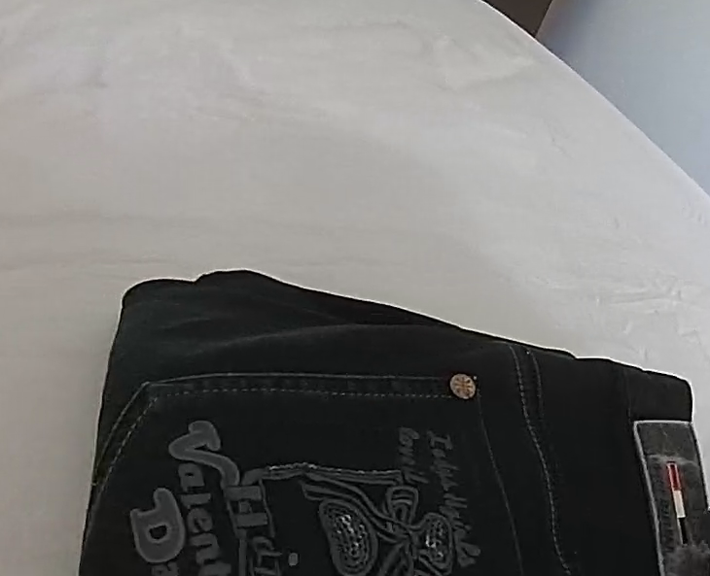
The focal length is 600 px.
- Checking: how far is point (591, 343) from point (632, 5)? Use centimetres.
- approximately 234.7 centimetres
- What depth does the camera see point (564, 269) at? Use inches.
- approximately 16.2 inches
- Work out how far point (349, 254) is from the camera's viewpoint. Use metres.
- approximately 0.355 metres
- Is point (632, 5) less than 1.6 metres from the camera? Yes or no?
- no
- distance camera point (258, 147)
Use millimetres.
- approximately 437 millimetres
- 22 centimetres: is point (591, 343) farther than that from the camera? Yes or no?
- yes
